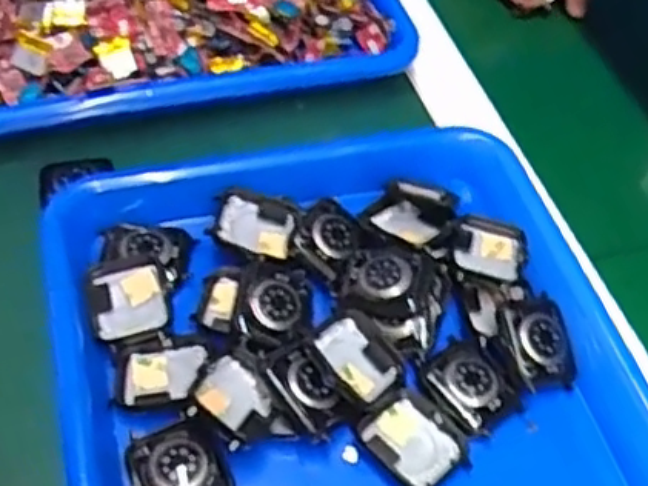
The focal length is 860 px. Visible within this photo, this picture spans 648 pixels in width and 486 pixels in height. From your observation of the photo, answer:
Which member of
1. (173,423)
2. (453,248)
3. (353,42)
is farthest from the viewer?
(353,42)

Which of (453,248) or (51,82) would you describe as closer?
(453,248)

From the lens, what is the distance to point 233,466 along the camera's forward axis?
36.7 centimetres

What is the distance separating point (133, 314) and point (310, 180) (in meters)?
0.121

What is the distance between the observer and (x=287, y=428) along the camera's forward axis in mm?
376

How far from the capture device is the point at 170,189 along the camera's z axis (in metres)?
0.444

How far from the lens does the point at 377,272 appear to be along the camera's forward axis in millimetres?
412

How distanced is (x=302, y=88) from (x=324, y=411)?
0.708ft

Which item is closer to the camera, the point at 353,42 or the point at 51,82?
the point at 51,82

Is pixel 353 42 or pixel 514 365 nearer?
pixel 514 365

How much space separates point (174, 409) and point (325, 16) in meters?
0.262

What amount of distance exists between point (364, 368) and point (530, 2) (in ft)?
1.071

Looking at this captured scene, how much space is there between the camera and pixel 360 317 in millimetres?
400

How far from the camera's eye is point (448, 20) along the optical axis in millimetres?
627

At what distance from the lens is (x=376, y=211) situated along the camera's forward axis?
448 millimetres

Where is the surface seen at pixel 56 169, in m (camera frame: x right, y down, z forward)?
(-0.145, -0.040, 0.469)

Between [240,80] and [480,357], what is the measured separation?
0.677ft

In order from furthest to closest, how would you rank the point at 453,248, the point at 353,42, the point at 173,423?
1. the point at 353,42
2. the point at 453,248
3. the point at 173,423

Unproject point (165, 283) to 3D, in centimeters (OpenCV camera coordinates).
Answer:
(-7.6, 2.0, 41.5)

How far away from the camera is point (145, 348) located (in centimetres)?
39.7

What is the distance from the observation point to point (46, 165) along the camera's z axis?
473 millimetres

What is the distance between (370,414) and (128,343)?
4.49 inches

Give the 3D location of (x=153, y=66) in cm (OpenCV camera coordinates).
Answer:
(-9.7, -10.0, 49.1)
